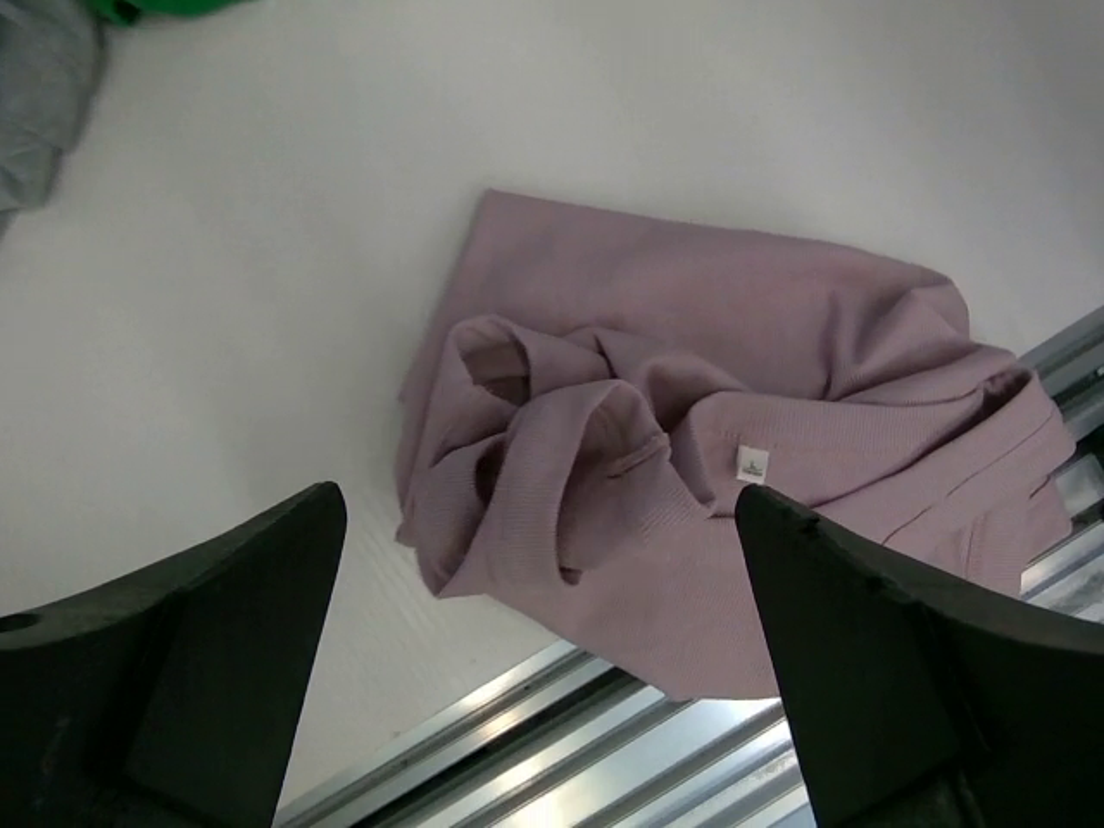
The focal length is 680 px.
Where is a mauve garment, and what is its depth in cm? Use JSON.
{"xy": [690, 466], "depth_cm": 24.5}
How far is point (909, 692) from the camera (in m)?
0.083
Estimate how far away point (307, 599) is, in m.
0.130
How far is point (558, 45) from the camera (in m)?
0.314
